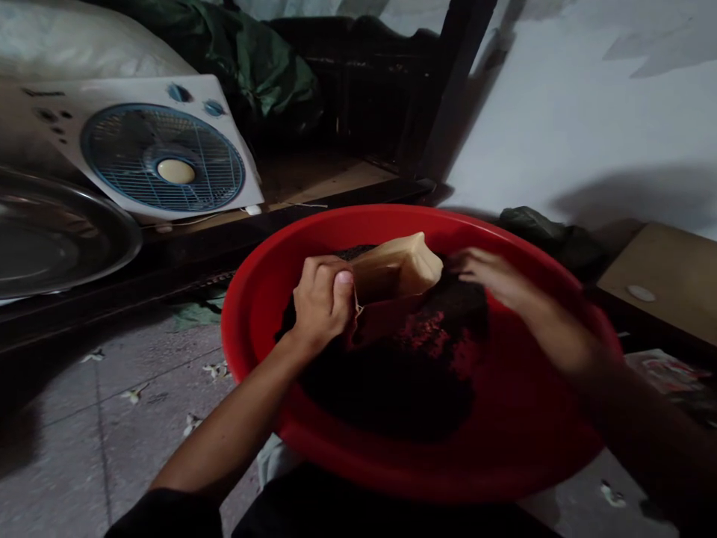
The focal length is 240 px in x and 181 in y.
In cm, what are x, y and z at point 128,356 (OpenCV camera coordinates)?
(-97.8, 49.4, 95.1)

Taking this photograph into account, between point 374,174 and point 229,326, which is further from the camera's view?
point 374,174

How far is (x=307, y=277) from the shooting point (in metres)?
0.251

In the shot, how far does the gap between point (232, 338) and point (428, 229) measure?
521mm

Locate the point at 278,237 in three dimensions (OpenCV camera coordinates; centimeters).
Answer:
(-16.7, -8.7, 48.0)

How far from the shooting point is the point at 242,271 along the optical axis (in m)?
0.408

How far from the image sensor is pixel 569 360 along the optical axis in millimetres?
279

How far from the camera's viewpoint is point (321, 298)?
0.238m

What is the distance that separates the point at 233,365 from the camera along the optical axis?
30.3 cm

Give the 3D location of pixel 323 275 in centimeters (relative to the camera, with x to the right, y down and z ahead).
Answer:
(-3.4, 0.9, 23.0)

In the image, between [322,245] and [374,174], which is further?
[374,174]

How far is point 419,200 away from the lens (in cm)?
97.3

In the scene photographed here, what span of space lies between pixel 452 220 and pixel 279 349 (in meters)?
0.536

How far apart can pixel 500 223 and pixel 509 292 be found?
3.095ft

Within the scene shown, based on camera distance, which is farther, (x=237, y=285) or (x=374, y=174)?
(x=374, y=174)

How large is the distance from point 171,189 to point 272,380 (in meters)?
0.600

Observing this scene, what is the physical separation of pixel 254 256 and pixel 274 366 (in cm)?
26.9

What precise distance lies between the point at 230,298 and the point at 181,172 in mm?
405

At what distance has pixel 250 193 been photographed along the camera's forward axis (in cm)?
63.6

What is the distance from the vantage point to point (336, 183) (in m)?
0.849

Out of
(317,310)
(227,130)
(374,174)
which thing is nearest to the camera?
(317,310)

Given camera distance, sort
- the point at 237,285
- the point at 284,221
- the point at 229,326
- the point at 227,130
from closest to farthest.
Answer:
1. the point at 229,326
2. the point at 237,285
3. the point at 227,130
4. the point at 284,221

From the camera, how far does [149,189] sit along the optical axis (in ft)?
1.653
